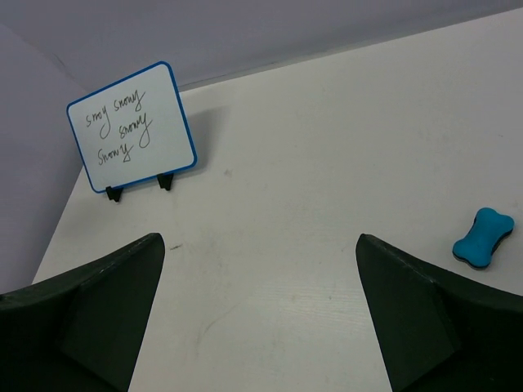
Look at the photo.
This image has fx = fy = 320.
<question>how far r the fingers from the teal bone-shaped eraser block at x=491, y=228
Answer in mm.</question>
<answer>Approx. 349mm.</answer>
